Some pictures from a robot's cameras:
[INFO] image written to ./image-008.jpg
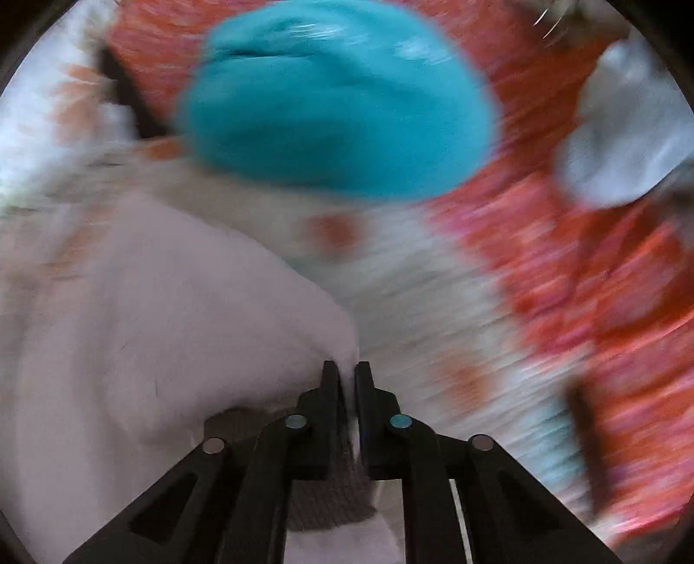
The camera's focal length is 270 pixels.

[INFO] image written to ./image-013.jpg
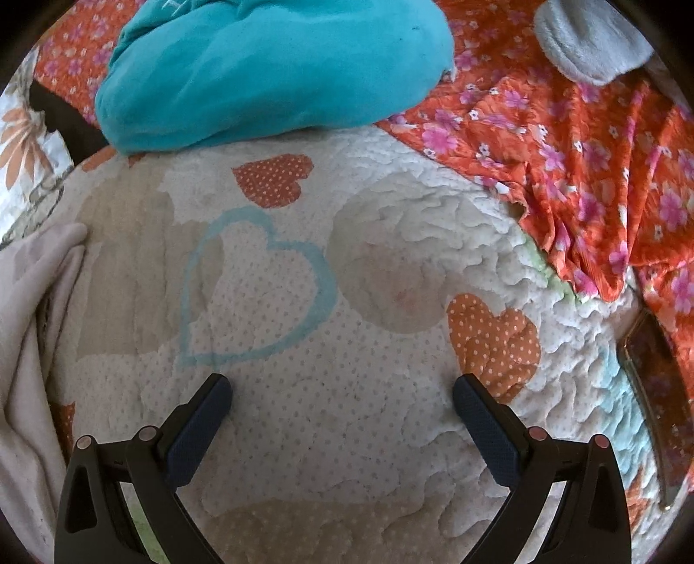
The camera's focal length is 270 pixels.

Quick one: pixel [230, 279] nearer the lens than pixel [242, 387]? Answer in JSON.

{"value": false}

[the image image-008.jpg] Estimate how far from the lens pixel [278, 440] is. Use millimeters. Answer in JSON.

{"value_mm": 68}

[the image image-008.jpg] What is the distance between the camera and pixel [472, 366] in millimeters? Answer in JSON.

{"value_mm": 183}

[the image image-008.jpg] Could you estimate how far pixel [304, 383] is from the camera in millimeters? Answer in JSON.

{"value_mm": 126}

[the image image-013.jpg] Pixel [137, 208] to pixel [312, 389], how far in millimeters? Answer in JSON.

{"value_mm": 182}

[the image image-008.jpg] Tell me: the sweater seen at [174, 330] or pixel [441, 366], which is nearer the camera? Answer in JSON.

{"value": "sweater seen at [174, 330]"}

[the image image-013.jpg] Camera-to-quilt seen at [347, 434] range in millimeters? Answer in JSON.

{"value_mm": 95}

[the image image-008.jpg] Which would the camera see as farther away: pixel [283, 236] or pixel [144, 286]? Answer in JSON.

{"value": "pixel [283, 236]"}

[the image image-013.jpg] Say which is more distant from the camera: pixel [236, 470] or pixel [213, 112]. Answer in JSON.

{"value": "pixel [213, 112]"}

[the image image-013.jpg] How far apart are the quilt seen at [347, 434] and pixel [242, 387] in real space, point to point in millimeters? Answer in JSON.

{"value_mm": 47}

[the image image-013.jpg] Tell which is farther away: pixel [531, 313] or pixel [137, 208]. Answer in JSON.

{"value": "pixel [137, 208]"}

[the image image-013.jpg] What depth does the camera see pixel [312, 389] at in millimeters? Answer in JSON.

{"value_mm": 104}

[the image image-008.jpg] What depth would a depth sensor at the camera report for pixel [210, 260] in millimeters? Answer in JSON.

{"value_mm": 147}

